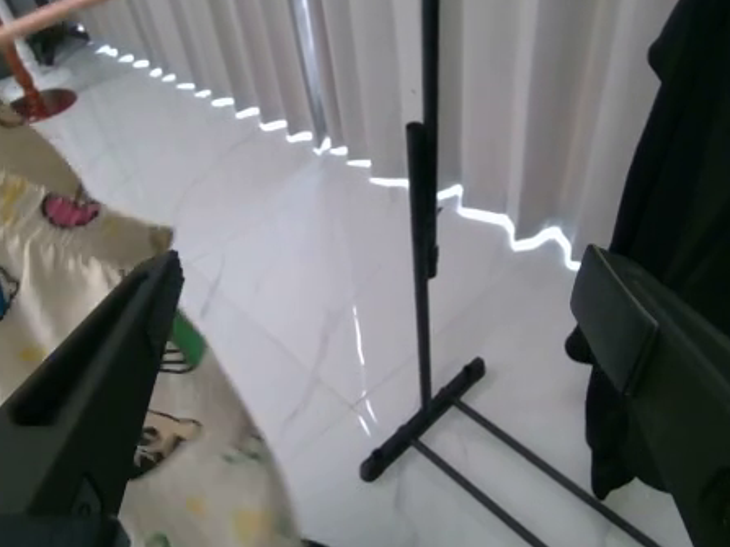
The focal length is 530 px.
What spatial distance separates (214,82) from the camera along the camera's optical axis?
2.28m

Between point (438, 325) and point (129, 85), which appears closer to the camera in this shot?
point (438, 325)

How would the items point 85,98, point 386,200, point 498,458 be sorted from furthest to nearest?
point 85,98
point 386,200
point 498,458

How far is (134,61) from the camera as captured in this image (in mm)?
2756

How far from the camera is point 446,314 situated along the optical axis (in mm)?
1453

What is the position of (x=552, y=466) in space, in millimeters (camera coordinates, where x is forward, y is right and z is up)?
(1141, 403, -416)

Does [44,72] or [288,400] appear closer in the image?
[288,400]

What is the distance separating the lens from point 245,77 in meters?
2.09

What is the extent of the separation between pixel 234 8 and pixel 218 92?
0.53 m

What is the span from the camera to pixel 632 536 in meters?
1.03

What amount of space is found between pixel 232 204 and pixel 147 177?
1.512 feet

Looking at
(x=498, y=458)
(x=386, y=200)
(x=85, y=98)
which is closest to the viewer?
(x=498, y=458)

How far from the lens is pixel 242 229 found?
5.873 feet

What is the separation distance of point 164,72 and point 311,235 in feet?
4.80

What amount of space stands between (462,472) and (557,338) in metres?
0.44

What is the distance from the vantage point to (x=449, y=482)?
3.725 ft

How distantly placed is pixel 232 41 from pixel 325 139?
0.53m

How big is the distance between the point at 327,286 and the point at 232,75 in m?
1.12

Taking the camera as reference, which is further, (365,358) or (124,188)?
(124,188)

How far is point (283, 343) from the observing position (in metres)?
1.44

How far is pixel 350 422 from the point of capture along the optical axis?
4.118ft

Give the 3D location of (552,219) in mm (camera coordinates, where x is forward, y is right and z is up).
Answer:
(1494, 524, 150)

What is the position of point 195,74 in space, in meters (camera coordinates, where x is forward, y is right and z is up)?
(2.353, -0.774, 0.907)
